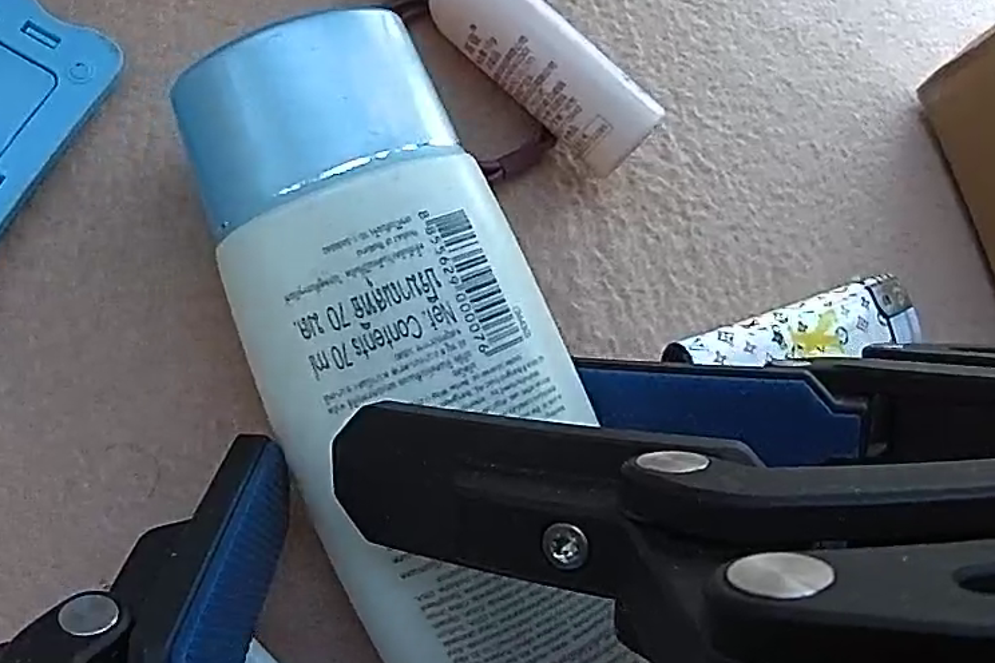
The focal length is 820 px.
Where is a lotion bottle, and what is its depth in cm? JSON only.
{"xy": [534, 54], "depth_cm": 16.2}
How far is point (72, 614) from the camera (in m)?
0.074
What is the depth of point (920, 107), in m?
0.246
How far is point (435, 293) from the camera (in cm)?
11.7
